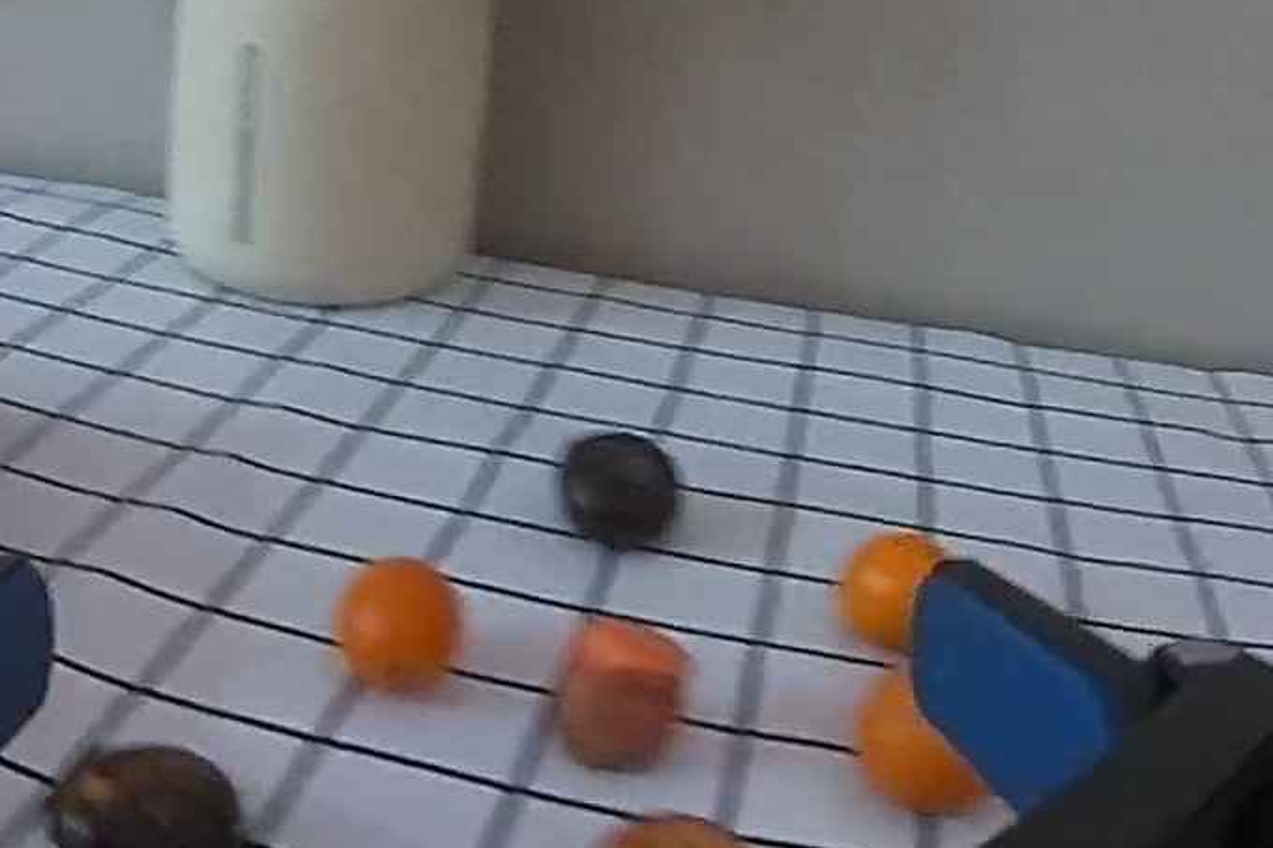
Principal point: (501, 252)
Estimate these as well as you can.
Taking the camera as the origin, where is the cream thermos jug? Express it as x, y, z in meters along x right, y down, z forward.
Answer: [-0.060, -0.071, 0.531]
